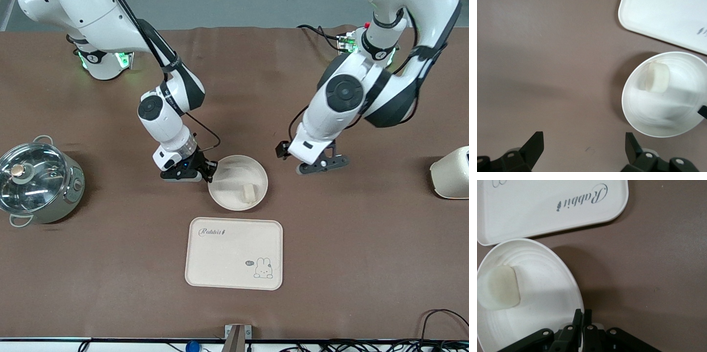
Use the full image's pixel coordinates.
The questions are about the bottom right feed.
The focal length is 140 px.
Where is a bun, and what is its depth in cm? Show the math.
Pixel: (498, 287)
Opposite edges: (493, 267), (500, 309)
Size in pixels = √((500 - 493)² + (309 - 267)²) = 43 px
Actual size ≈ 5.9 cm
Distance = focal length · actual size / size in pixels = 140 · 5.9 / 43 = 19.2 cm
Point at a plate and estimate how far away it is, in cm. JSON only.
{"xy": [545, 301], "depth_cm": 20.0}
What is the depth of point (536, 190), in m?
0.240
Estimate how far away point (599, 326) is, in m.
0.188
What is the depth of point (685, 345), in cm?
16.1
